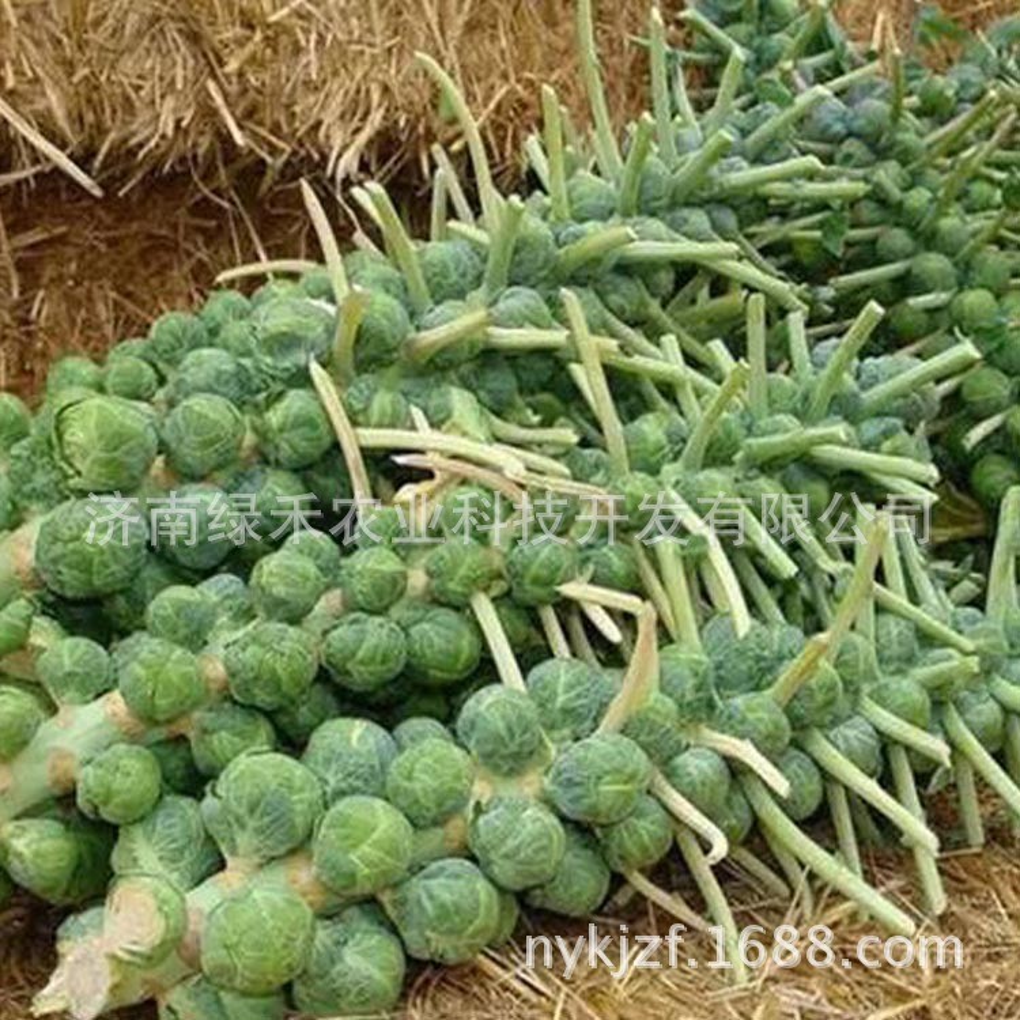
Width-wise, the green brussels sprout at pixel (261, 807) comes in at 3.8cm.
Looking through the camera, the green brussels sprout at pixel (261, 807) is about 84.3cm away.
